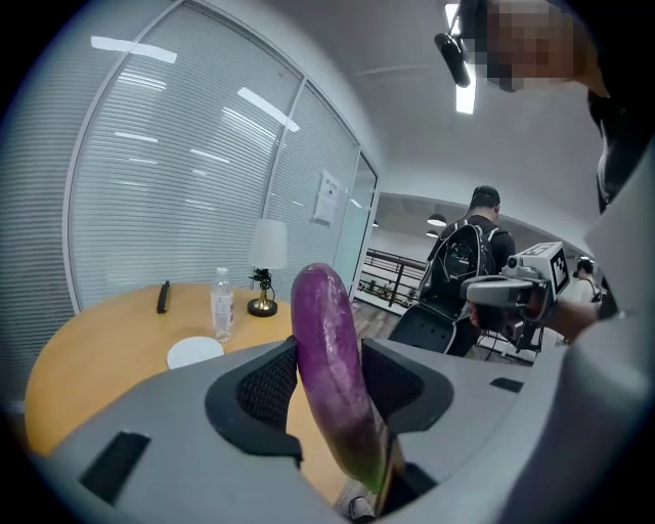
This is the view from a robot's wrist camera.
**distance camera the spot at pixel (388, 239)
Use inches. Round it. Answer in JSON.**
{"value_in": 179}

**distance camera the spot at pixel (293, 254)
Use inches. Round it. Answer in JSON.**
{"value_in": 53}

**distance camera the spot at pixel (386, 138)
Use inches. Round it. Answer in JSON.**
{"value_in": 88}

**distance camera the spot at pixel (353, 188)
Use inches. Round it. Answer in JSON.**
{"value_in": 78}

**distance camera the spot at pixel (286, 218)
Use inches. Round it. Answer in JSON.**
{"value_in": 46}

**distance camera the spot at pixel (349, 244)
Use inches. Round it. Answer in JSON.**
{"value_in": 92}

